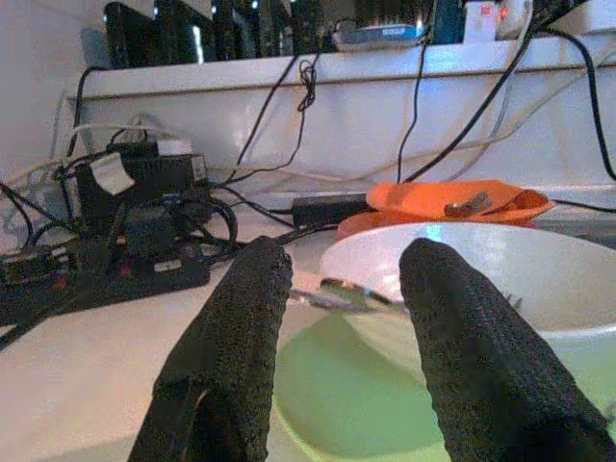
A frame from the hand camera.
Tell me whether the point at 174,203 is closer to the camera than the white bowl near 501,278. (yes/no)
No.
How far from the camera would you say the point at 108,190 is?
49.1 centimeters.
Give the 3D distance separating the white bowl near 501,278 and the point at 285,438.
17.4 centimeters.
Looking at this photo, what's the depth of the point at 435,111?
55.6 centimeters.
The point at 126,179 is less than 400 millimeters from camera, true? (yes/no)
No.
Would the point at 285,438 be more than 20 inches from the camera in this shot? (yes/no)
No.
